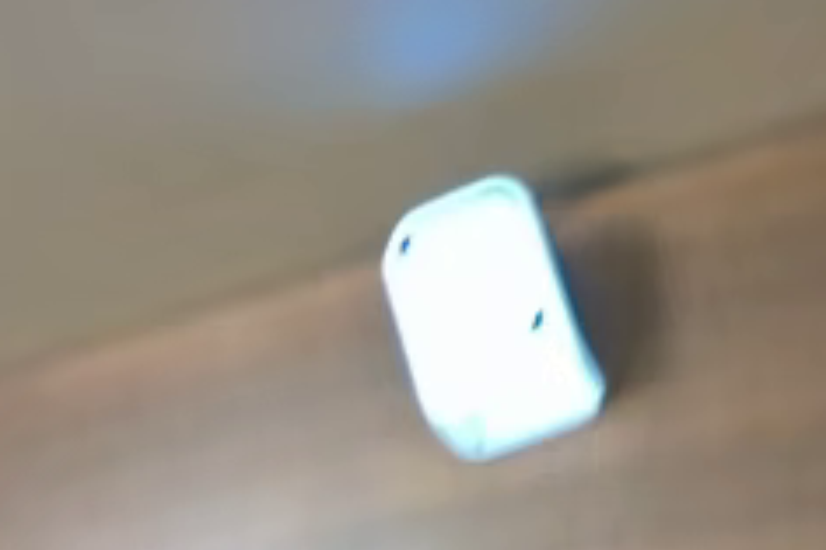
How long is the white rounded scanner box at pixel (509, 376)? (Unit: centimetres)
~14.9 cm
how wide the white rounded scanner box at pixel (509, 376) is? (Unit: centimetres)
~9.8 cm
